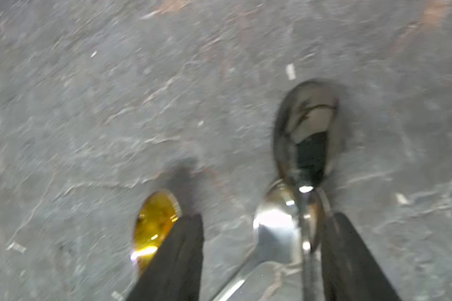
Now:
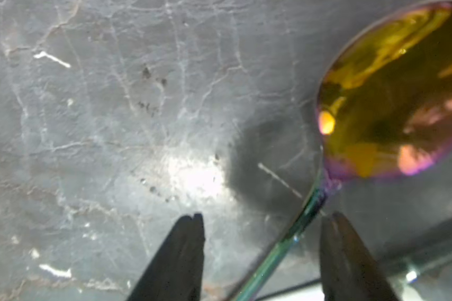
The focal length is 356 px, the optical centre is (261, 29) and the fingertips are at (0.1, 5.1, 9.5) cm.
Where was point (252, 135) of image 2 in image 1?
[110, 275]
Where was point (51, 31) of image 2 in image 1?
[17, 231]
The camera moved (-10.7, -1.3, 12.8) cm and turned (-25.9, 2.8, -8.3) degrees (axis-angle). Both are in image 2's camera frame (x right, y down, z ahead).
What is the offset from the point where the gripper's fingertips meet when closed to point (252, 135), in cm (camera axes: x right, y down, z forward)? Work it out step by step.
Same point in image 1: (110, 275)
Lens distortion: small
Without the rotation = (110, 275) rotated by (25.9, -2.8, 8.3) degrees = (96, 66)
Shift in x = 96 − 252 = -156 px
Pixels from centre = 96 − 261 = -165 px
Depth = (focal length × move right − pixels from centre × move ahead) ÷ shift = (356 × (-10.7) − (-165) × 12.8) ÷ (-156) = (-3809.2 − (-2112)) ÷ (-156) = -1697.2 ÷ (-156) = 10.9 cm
Right of the camera ≈ -0.3 cm
Down from the camera ≈ 3.0 cm
Offset = (right, down, depth) − fingertips = (-0.3, 3.0, 10.9) − (0.1, 5.1, 9.5) = (-0.4, -2.1, 1.4) cm
Between the fingers? no
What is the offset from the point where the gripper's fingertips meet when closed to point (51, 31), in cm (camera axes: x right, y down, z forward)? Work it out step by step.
Same point in image 1: (17, 231)
Lens distortion: small
Without the rotation = (17, 231) rotated by (25.9, -2.8, 8.3) degrees = (7, 22)
Shift in x = 7 − 51 = -44 px
Pixels from centre = 7 − 261 = -254 px
Depth = (focal length × move right − pixels from centre × move ahead) ÷ shift = (356 × (-10.7) − (-254) × 12.8) ÷ (-44) = (-3809.2 − (-3251.2)) ÷ (-44) = -558 ÷ (-44) = 12.7 cm
Right of the camera = (x − centre x) × depth ÷ focal length = (51 − 261) × 12.7 ÷ 356 = -7.5 cm
Down from the camera = (y − centre y) × depth ÷ focal length = (31 − 29) × 12.7 ÷ 356 = 0.1 cm
Offset = (right, down, depth) − fingertips = (-7.5, 0.1, 12.7) − (0.1, 5.1, 9.5) = (-7.6, -5.0, 3.2) cm
Between the fingers? no
